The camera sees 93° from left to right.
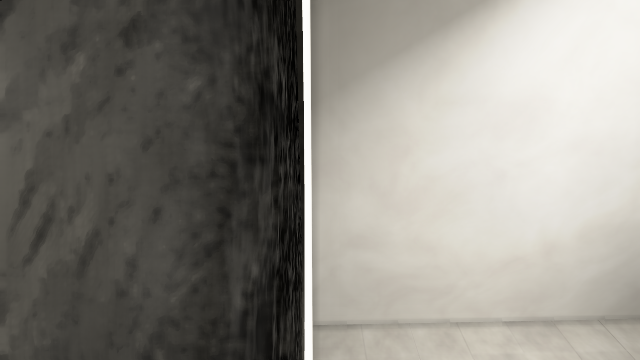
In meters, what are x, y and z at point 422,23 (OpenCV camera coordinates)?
(0.362, -0.553, 1.072)

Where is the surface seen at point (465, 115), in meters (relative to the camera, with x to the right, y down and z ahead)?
(0.595, -0.264, 1.240)

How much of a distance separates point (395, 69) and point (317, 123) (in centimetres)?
36.2

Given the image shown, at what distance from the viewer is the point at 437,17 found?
3.490 feet

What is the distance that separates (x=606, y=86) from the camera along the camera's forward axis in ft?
3.930

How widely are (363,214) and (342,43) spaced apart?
2.525ft

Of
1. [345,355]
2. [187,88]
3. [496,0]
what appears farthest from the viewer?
[345,355]

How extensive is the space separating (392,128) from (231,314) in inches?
45.93

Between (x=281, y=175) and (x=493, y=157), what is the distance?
1177mm

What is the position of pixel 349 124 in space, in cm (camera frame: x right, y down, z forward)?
(12.1, -22.8, 124.6)

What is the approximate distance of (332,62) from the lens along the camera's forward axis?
112.7cm

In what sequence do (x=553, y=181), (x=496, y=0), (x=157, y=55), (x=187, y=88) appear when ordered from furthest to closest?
1. (x=553, y=181)
2. (x=496, y=0)
3. (x=187, y=88)
4. (x=157, y=55)

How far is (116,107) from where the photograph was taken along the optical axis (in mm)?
79

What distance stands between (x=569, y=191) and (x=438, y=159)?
683 mm

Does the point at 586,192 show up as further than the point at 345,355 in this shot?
No

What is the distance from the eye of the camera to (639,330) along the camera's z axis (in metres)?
1.851

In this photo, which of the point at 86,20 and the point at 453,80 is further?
the point at 453,80

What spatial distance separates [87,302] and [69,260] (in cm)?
1.2

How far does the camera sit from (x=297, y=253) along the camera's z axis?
104.4cm

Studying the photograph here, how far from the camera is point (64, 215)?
2.44 inches

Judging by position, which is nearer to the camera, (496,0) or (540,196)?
(496,0)

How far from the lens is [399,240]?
61.20 inches

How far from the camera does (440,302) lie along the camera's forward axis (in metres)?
1.795
